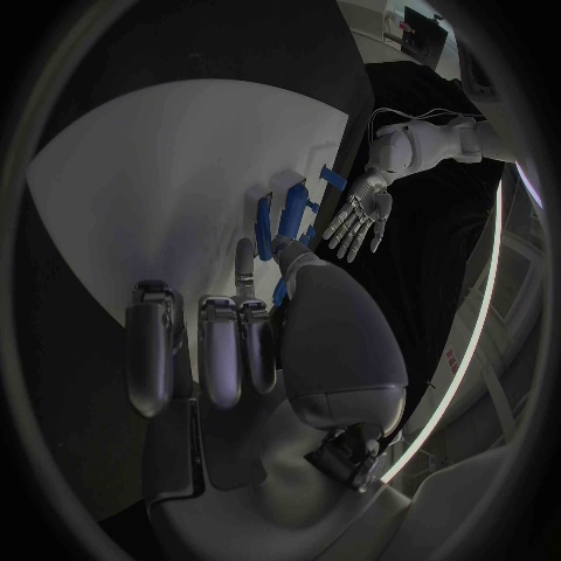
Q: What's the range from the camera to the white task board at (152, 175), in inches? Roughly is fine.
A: Looks like 2 inches.
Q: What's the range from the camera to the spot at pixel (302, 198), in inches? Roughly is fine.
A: Looks like 6 inches.
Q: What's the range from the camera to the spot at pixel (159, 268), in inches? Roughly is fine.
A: Looks like 3 inches.
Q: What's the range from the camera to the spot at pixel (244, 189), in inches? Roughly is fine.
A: Looks like 5 inches.
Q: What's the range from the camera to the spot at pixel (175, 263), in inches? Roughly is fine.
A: Looks like 4 inches.
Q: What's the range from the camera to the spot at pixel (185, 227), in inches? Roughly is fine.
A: Looks like 4 inches.
